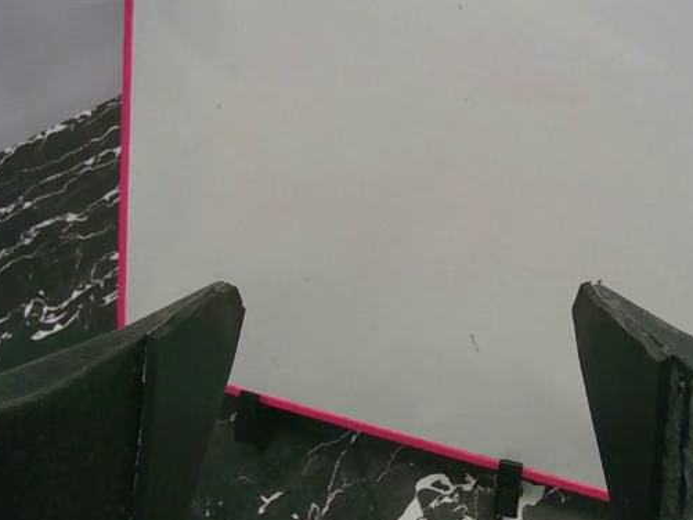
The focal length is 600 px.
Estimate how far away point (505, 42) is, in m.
0.290
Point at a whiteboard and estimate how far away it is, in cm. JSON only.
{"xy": [488, 98], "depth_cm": 29.5}
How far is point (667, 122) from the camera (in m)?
0.276
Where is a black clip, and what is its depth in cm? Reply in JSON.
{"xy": [509, 476], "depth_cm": 32.0}
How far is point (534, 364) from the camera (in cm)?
31.1
